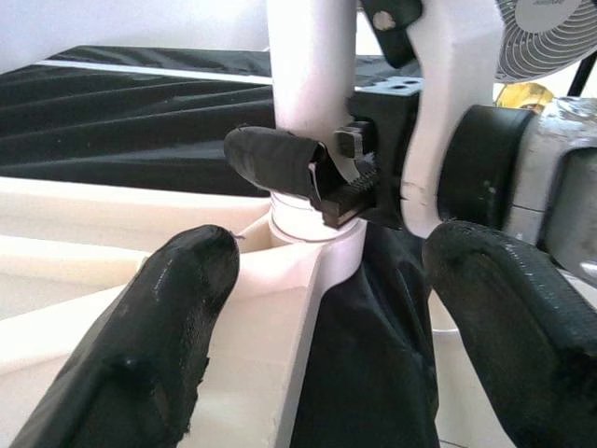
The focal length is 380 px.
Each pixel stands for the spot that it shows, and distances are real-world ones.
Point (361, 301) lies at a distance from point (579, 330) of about 13 centimetres.
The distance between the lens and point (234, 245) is 10 centimetres.
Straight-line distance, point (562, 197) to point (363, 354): 10 centimetres.
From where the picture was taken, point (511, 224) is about 11 centimetres away.
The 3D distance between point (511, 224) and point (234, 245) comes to 8 centimetres.
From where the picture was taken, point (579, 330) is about 6 centimetres away.
